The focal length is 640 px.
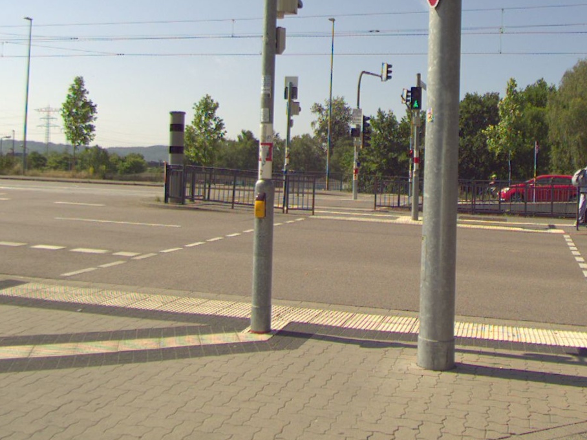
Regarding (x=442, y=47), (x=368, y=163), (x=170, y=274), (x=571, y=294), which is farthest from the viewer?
(x=368, y=163)

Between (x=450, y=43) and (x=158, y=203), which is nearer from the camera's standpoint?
(x=450, y=43)

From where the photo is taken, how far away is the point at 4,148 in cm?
5454

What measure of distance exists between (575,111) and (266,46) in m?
65.8

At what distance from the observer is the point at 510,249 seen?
10234 millimetres

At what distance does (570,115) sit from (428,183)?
2671 inches

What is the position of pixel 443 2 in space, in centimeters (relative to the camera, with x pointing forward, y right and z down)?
(416, 102, -141)

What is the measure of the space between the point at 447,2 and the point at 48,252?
6.66 meters

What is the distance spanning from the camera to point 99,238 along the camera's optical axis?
10.4m

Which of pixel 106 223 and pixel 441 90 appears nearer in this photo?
pixel 441 90

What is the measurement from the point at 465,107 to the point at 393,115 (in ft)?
29.1

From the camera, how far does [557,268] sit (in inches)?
344

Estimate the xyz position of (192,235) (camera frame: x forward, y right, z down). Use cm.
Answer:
(1110, -169, 24)

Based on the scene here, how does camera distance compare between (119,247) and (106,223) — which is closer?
(119,247)

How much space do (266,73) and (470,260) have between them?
5.17 m

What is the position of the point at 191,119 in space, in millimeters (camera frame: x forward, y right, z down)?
(49586, -7747, -7462)

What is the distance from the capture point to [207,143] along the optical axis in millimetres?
50348

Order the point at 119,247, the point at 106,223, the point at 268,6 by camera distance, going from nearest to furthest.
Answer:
the point at 268,6 < the point at 119,247 < the point at 106,223

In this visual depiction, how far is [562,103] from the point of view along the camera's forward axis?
65.1 metres

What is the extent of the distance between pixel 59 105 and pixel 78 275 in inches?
1950

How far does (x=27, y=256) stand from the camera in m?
8.58

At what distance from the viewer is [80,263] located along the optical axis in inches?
325

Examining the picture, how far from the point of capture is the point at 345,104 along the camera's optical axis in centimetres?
2715
